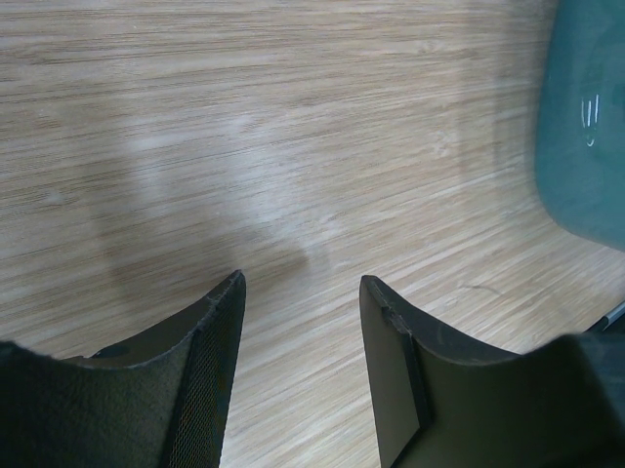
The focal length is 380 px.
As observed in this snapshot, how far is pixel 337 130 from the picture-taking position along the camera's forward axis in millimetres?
164

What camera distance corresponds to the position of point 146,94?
12.4cm

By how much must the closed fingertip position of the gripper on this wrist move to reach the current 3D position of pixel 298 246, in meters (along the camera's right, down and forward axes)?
(-0.003, -0.014, 0.015)

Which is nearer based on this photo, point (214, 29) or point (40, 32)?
point (40, 32)

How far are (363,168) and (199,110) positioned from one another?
76 mm

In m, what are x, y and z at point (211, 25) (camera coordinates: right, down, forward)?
(-0.035, -0.072, 0.130)

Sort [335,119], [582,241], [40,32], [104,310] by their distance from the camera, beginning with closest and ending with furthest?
[40,32]
[104,310]
[335,119]
[582,241]

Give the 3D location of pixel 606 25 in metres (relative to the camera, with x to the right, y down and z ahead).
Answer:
(0.158, -0.113, 0.204)

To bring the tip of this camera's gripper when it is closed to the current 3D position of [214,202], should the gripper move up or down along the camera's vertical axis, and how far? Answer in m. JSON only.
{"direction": "up", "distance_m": 0.031}

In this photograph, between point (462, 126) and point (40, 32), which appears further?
point (462, 126)

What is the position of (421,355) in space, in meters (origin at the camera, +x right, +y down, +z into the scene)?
(0.021, 0.023, 0.074)

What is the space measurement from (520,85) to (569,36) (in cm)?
3.9

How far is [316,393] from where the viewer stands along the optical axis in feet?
0.607

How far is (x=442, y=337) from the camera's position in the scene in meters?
0.084

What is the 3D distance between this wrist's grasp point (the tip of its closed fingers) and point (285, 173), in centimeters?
4.5

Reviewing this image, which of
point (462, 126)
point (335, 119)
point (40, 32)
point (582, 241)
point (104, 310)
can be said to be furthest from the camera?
point (582, 241)

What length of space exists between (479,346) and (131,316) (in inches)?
4.42

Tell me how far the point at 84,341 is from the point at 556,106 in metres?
0.270

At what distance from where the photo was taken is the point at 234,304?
0.413ft

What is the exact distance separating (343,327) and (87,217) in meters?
0.119

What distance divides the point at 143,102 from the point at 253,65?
0.137 ft

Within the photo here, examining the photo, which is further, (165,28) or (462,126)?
(462,126)

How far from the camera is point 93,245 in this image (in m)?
0.123

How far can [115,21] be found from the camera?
0.379 ft

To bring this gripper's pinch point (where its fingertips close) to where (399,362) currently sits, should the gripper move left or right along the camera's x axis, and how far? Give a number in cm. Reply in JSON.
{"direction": "right", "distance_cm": 2.3}

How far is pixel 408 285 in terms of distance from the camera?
0.672ft

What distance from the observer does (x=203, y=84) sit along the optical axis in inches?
5.20
